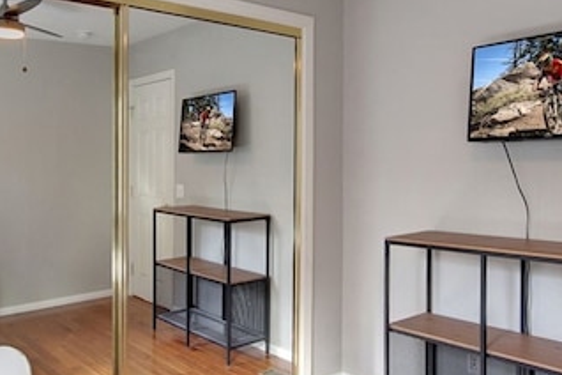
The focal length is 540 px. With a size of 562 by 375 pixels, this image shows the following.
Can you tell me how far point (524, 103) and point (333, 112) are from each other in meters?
1.18

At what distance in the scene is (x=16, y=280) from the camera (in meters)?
2.41

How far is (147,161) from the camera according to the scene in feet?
8.58

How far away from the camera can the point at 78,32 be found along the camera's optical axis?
2.40m

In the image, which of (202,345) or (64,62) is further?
(202,345)

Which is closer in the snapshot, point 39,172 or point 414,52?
point 39,172

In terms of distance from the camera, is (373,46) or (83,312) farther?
(373,46)

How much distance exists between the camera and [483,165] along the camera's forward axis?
269 centimetres

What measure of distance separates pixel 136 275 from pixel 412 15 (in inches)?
79.0

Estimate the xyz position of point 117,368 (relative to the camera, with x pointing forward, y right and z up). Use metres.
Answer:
(2.55, -0.76, -0.83)

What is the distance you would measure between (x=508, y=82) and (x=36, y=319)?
2394mm

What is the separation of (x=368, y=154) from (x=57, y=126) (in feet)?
5.69

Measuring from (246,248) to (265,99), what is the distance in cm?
86

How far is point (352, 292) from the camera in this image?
133 inches

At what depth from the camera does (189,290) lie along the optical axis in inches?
116

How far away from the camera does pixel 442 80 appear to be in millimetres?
2844

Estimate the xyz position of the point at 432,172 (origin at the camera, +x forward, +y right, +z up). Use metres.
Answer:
(2.91, 0.80, 0.09)

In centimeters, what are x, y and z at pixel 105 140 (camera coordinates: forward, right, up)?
(248, -82, 22)

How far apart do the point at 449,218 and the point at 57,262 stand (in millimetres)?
1937

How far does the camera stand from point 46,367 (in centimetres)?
245

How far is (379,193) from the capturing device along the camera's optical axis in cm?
318
